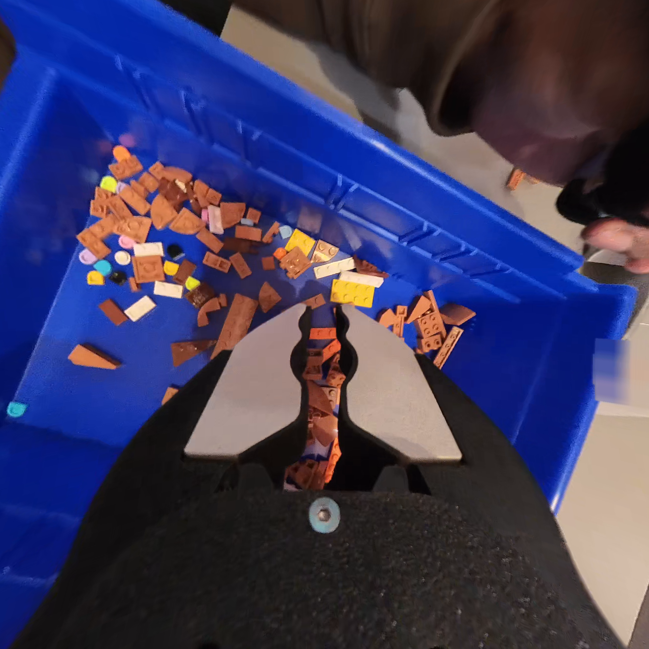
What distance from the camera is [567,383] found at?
0.457 feet

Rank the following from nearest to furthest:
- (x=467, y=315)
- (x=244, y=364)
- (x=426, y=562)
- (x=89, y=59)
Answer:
(x=426, y=562)
(x=244, y=364)
(x=89, y=59)
(x=467, y=315)

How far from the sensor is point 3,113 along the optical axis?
11.8 centimetres

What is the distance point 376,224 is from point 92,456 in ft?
0.730

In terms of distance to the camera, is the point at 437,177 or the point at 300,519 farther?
the point at 437,177

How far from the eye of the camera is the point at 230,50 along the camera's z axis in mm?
89

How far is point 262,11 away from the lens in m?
0.179

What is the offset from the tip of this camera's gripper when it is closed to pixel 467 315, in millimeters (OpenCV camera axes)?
(106, 2, 56)

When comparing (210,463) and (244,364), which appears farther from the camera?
(244,364)

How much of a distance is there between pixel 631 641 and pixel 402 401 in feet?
1.638

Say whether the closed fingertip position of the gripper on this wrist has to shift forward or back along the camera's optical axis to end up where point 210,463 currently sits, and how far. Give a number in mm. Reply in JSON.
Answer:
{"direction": "back", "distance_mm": 83}

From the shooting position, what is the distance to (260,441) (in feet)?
0.216

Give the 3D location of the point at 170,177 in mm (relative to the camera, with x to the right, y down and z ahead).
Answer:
(-95, -91, 169)

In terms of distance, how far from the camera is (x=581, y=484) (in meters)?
0.267

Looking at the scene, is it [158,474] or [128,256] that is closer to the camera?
[158,474]

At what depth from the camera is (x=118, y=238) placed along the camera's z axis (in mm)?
172

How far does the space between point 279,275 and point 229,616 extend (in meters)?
0.175

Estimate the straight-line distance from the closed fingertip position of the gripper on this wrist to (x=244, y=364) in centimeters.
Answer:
6.4

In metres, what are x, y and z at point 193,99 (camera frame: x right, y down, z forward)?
(-0.053, -0.092, 0.111)

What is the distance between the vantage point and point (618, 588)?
287mm

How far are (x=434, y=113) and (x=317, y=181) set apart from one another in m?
0.076

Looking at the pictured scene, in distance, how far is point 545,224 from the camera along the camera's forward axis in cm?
24.0

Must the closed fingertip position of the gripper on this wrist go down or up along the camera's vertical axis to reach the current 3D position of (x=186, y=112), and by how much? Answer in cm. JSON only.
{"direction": "up", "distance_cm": 8.3}

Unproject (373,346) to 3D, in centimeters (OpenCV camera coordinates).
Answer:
(1.8, 0.8, 9.9)

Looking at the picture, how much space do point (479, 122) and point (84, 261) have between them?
23.3cm

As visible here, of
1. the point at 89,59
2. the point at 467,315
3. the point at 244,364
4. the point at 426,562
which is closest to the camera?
the point at 426,562

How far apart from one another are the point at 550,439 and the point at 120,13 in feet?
0.799
